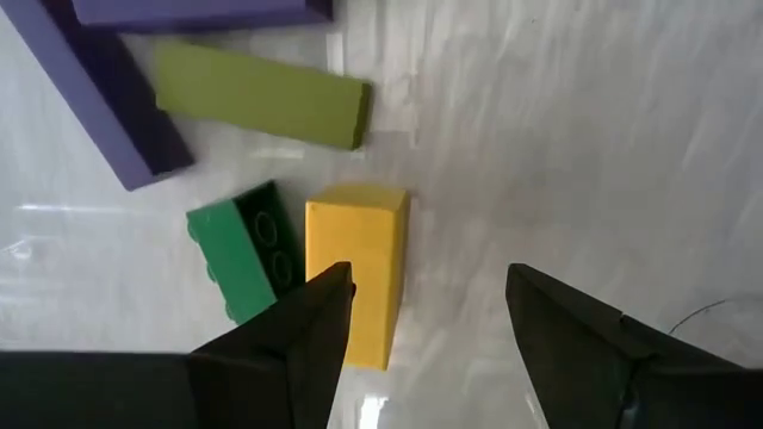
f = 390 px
- Suppose wrapping paper unrolled sideways across the frame reached the short green block @ (244, 262) first and the yellow block @ (359, 262) second. Which edge, right or left, did it start at?
= left
- From the camera's view, a person staring at the yellow block @ (359, 262) hears 'look at the short green block @ (244, 262)'. Which way do they turn, left or right?
= left
- Would packing the long olive block @ (264, 95) away shrink the tally of items left of the gripper in the camera's view?
= yes
